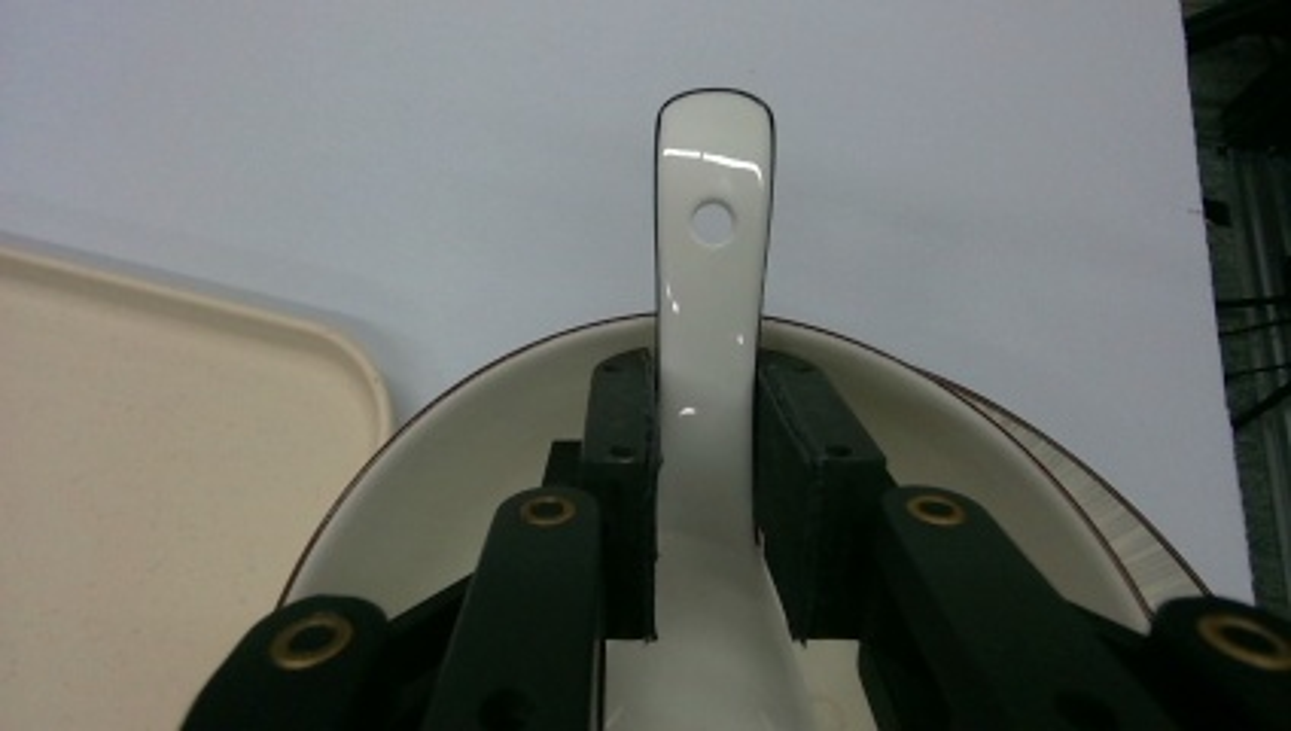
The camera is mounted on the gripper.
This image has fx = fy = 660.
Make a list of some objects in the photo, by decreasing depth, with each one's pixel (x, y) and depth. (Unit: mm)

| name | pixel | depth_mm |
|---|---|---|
| beige tray | [168, 455] | 162 |
| white plate | [415, 522] | 99 |

